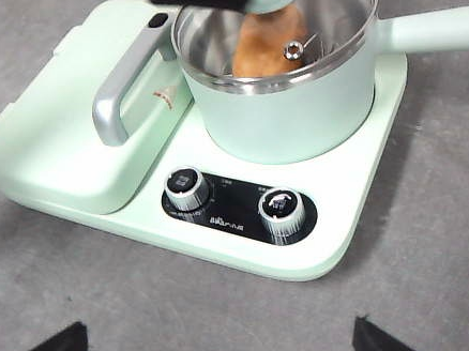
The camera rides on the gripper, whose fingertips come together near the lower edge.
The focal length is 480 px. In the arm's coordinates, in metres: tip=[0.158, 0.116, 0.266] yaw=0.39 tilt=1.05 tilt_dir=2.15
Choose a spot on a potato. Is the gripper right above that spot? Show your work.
Potato: pixel (267, 42)
Going straight down, the gripper lands: below the image
Gap right in the image ~ 0.005 m
Gap up in the image ~ 0.276 m
Image right, in the arm's axes = (cos(yaw), sin(yaw)) = (cos(0.39), sin(0.39)) = (0.925, 0.380)
Image up, in the arm's axes = (-sin(yaw), cos(yaw)) = (-0.380, 0.925)
Move = gap right * image right + gap up * image up = 0.005 * (0.925, 0.380) + 0.276 * (-0.380, 0.925) = (-0.100, 0.257) m
New position = tip + move = (0.158, 0.116) + (-0.100, 0.257) = (0.058, 0.373) m
Length of the move = sqrt((-0.100)**2 + 0.257**2) = 0.276 m
Lined up (within 0.02 m)? 0.276 >= 0.02, so no
